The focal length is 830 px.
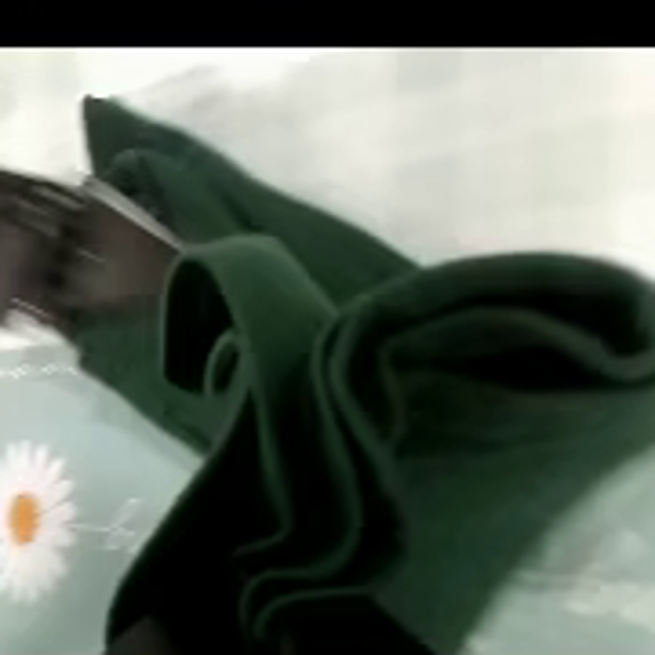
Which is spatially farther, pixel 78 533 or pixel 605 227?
pixel 78 533

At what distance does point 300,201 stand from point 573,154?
15.0cm

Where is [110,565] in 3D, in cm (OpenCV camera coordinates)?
(-14.3, 15.7, 53.1)

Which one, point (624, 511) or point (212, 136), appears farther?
point (212, 136)

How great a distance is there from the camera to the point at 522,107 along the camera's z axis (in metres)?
0.43

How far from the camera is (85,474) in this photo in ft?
1.82

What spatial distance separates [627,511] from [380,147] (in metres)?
0.23

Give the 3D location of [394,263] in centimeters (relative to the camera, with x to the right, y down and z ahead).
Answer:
(3.4, -3.2, 43.9)

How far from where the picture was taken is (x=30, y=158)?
650mm

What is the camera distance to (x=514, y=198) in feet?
1.38

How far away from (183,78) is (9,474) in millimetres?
314

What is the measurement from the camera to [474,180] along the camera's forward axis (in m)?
0.43

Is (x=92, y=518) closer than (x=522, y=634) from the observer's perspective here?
No

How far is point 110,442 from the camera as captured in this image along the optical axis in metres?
0.54

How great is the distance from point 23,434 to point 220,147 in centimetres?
25.7

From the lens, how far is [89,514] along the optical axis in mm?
548

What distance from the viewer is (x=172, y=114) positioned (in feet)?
1.84

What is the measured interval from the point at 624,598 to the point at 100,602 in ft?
1.09

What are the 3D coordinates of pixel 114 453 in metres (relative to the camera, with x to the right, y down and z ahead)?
(-0.141, 0.083, 0.540)

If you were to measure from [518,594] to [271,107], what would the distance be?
312 millimetres

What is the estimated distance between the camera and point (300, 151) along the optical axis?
1.634 ft
